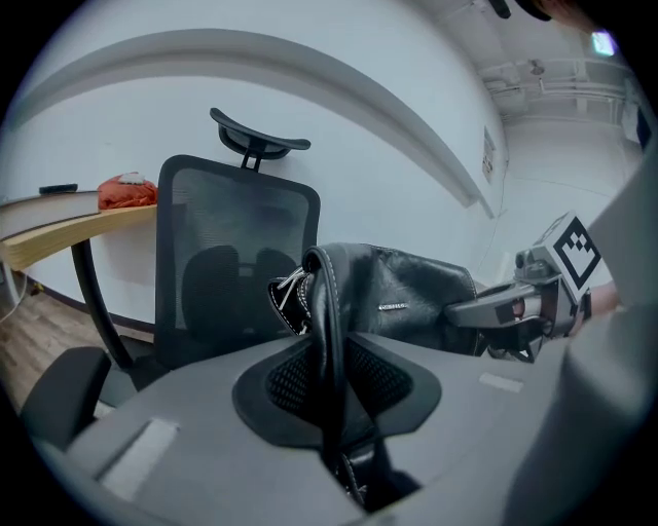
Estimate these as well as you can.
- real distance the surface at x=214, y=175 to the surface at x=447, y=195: 148.7 centimeters
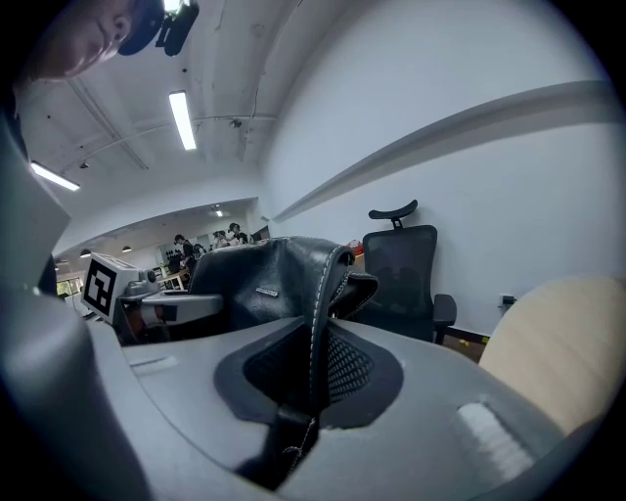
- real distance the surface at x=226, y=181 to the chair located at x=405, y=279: 369.5 centimeters
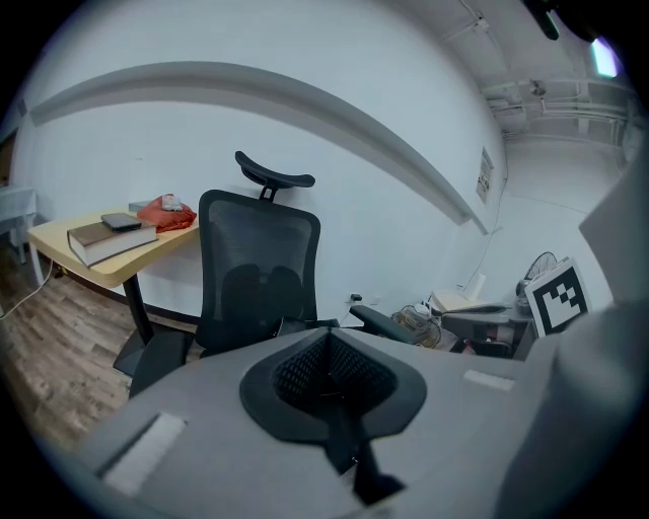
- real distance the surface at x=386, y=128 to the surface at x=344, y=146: 24.5 centimeters
